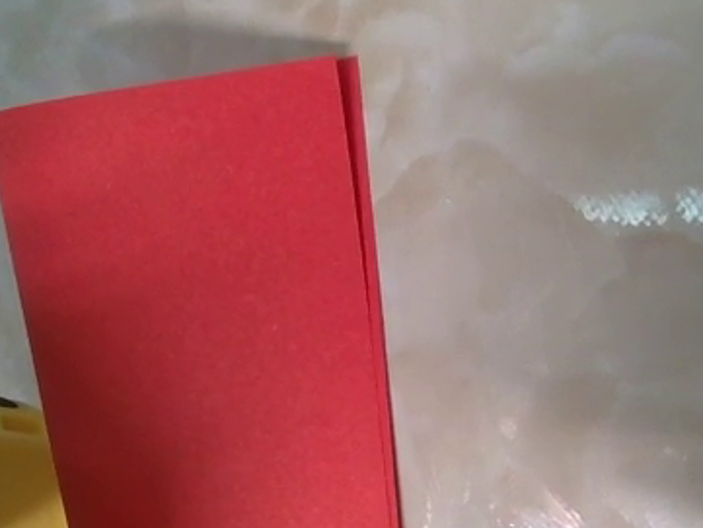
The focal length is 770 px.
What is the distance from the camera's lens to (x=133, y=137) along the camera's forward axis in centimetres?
15.3

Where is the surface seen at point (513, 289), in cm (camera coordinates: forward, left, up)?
(11.5, -2.5, -0.4)

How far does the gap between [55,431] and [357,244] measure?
0.271 ft

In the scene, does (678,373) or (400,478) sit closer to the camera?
(678,373)

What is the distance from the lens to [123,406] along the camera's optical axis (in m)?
0.163

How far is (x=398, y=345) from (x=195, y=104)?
0.191ft

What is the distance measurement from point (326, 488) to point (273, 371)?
24 millimetres

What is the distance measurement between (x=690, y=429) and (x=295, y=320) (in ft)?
0.240

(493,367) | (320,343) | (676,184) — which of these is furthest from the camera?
(320,343)

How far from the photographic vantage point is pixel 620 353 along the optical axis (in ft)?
0.341

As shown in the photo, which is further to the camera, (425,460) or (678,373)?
(425,460)

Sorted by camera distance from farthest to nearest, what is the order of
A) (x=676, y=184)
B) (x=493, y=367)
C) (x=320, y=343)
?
(x=320, y=343), (x=493, y=367), (x=676, y=184)

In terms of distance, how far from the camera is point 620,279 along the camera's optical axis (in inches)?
4.05

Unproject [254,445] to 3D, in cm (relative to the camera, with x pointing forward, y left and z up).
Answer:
(15.1, 1.9, -3.6)

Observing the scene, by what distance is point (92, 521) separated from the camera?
0.170 meters

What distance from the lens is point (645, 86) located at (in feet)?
0.321

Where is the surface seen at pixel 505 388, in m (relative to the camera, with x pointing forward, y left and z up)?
(0.118, -0.024, -0.020)

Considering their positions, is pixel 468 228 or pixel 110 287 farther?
pixel 110 287

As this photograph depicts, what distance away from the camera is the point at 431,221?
0.125m

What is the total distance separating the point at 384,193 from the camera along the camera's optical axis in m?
0.131

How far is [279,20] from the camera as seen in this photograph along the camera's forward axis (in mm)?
144

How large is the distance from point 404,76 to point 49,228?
0.082m

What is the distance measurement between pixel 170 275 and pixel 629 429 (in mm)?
92
